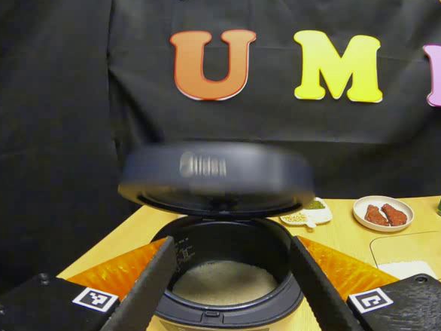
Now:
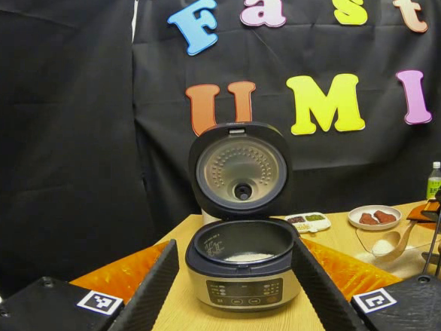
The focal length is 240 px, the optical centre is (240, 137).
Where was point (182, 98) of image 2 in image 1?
[165, 46]
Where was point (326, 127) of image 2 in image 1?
[337, 94]
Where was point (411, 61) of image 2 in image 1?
[440, 37]
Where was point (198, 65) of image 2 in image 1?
[188, 10]
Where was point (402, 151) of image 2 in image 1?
[419, 134]
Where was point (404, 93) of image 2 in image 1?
[430, 69]
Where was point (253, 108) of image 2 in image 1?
[250, 61]
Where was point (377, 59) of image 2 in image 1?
[403, 27]
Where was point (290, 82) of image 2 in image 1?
[298, 36]
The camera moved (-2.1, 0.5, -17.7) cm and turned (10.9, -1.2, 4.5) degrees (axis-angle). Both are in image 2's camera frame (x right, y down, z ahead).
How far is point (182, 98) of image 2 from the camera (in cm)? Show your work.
Match in image 1: (165, 46)
Lens distortion: too large to triangulate
Depth ≈ 102.6 cm
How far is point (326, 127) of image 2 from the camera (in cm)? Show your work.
Match in image 1: (337, 94)
Lens distortion: too large to triangulate
Depth ≈ 95.1 cm
